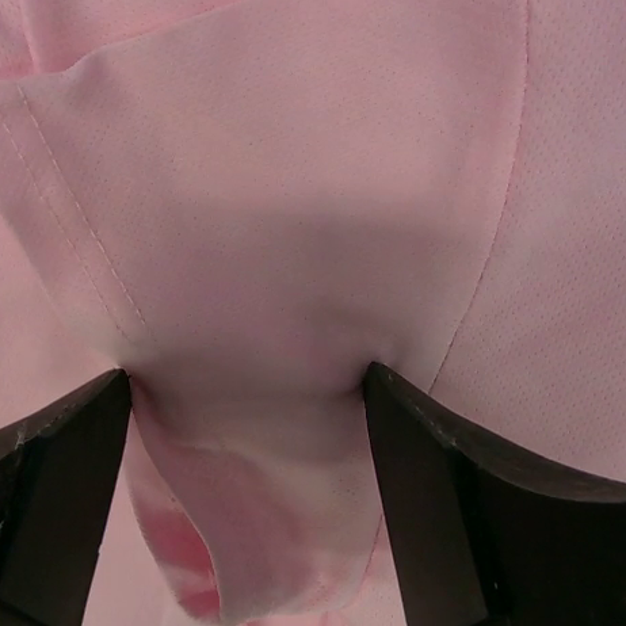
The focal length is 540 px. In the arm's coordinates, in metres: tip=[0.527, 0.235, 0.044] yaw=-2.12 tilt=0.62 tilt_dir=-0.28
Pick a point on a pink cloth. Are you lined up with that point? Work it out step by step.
Pink cloth: at (240, 191)
Where the gripper would land if it went straight down: (246, 376)
Error right in the image: about 0.001 m
Error up in the image: about 0.051 m
Image right, in the arm's axes = (cos(yaw), sin(yaw)) = (cos(-2.12), sin(-2.12)) = (-0.522, -0.853)
Image up, in the arm's axes = (-sin(yaw), cos(yaw)) = (0.853, -0.522)
Move = error right * image right + error up * image up = 0.001 * (-0.522, -0.853) + 0.051 * (0.853, -0.522) = (0.043, -0.027) m
New position = tip + move = (0.527, 0.235) + (0.043, -0.027) = (0.570, 0.208) m
Distance to move = sqrt(0.043^2 + (-0.027)^2) = 0.051 m
Lined up (within 0.02 m)? 0.051 >= 0.02, so no
